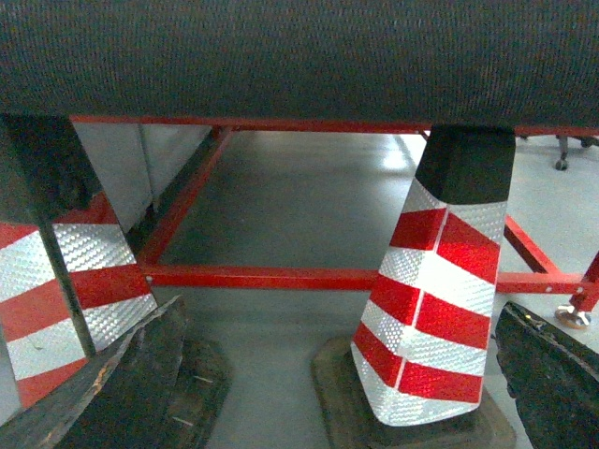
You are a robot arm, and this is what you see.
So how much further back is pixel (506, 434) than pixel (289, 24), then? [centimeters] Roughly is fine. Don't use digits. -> Fifty-eight centimetres
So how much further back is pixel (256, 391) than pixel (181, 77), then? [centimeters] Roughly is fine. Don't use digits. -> Sixty-six centimetres
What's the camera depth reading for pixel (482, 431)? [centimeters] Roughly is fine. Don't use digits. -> Seventy-one centimetres
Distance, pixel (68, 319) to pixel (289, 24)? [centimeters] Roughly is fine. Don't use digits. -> Fifty centimetres
